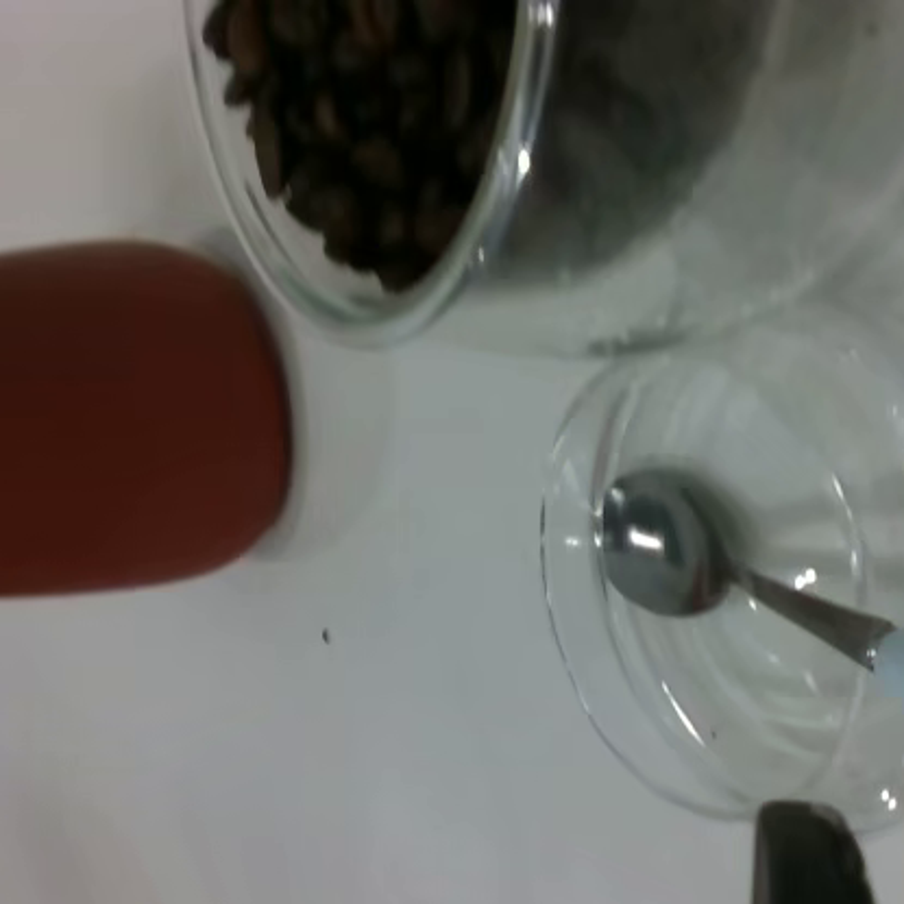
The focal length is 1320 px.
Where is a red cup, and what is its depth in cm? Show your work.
Pixel: (86, 434)
Endpoints: (63, 249), (100, 589)
Span in the image = sqrt((100 - 63)**2 + (589 - 249)**2) = 342 px
Actual span ~ 8.8 cm
Distance = focal length * actual span / span in the image = 1320 * 8.8 / 342 = 34.0 cm
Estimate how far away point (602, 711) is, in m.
0.270
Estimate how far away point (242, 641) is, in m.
0.413
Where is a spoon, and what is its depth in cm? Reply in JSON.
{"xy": [656, 565], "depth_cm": 23.9}
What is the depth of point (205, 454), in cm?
34.0
